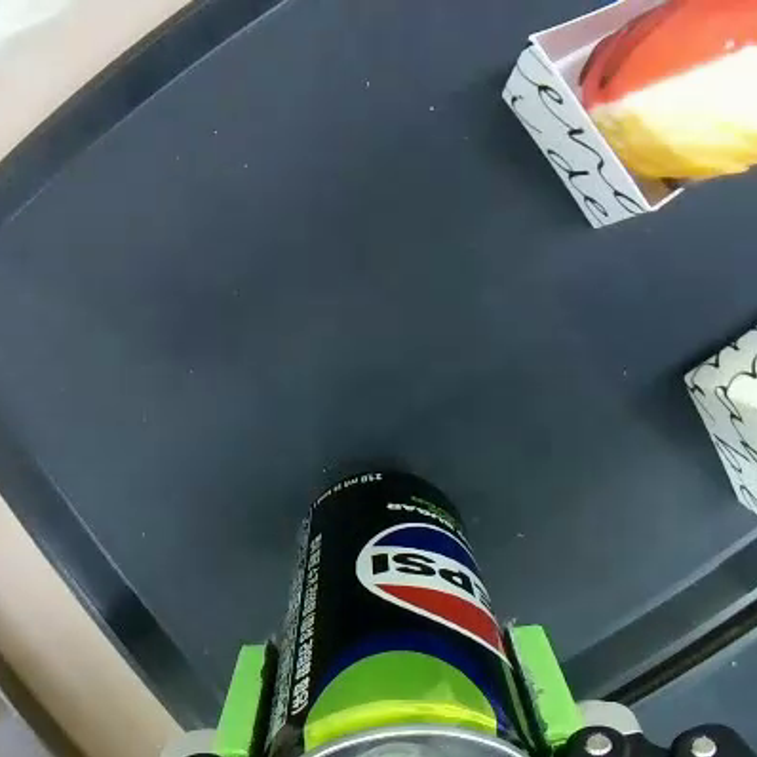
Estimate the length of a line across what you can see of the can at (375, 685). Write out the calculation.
True span ≈ 4.5 cm
Endpoints: (274, 685), (516, 685)
Span in pixels = 516 - 274 = 242 px
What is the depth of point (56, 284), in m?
0.213
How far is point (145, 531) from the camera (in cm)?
23.2
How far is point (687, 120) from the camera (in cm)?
11.3
